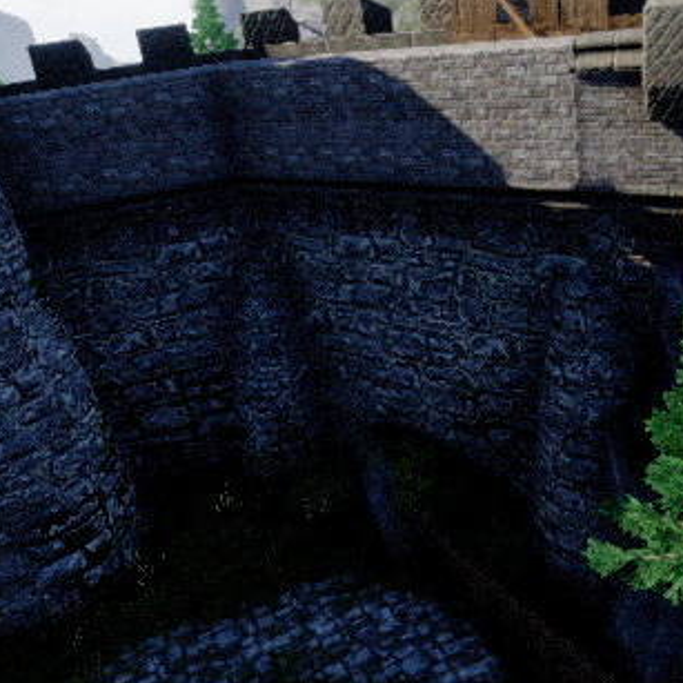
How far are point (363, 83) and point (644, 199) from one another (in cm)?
580

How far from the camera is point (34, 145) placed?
15.8 m

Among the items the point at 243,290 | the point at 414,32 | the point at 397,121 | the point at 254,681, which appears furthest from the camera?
the point at 243,290

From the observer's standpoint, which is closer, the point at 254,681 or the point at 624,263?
the point at 624,263

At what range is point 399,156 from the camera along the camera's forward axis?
1395 cm

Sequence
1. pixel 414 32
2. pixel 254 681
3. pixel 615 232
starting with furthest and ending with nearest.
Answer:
1. pixel 414 32
2. pixel 254 681
3. pixel 615 232

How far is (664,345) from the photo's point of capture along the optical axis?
12829mm

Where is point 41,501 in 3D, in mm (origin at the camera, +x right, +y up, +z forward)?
(-6267, -3182, 16183)

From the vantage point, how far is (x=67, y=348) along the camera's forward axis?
1622 cm

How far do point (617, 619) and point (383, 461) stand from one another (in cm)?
614

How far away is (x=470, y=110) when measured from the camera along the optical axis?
41.2ft

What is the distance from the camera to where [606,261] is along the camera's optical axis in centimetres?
1305

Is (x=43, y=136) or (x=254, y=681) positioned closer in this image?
(x=254, y=681)

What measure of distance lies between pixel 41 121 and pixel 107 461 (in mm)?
7856

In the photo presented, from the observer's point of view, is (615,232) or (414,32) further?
(414,32)

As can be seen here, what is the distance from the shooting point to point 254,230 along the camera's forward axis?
58.8 ft

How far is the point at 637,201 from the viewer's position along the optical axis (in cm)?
1175

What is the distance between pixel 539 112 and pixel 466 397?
713 centimetres

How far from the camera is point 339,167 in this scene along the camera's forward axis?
15.0m

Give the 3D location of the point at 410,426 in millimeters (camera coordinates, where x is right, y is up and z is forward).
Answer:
(1761, -1943, 18173)

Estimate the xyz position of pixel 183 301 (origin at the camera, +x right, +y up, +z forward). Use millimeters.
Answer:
(-3987, 1168, 18520)

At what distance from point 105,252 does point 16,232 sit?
265 cm

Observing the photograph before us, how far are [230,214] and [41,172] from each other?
14.2 ft
